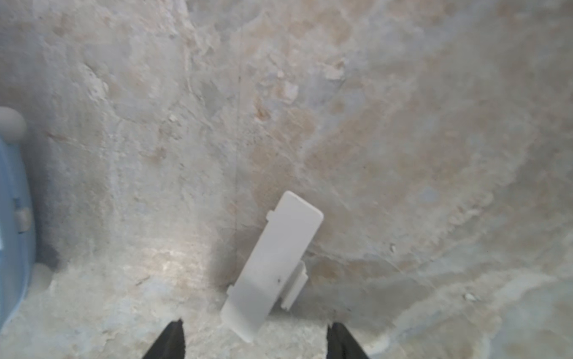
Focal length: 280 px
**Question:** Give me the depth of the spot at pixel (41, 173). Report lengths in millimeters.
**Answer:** 108 millimeters

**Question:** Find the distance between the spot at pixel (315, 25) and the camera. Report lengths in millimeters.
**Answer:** 100 millimeters

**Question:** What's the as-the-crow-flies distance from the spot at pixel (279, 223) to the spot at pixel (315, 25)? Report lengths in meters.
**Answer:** 0.068 meters

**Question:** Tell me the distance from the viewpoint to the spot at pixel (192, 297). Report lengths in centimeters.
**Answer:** 11.7 centimeters

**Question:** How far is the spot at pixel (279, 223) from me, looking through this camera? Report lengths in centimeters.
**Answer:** 11.1 centimeters

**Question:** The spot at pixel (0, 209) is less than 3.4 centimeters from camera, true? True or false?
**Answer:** false

